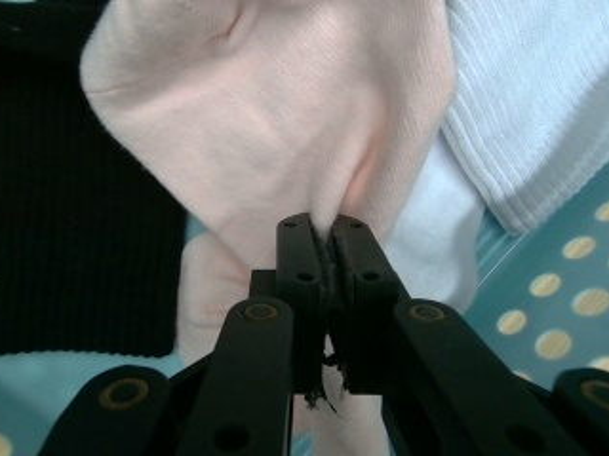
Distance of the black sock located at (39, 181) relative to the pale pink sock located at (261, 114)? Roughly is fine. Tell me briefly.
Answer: Best guess: 66 millimetres.
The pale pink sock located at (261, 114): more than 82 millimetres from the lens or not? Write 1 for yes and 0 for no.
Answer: 1
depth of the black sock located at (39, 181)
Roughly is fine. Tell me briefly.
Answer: 112 millimetres from the camera.
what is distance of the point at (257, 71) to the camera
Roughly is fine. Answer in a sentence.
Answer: The depth is 103 millimetres.
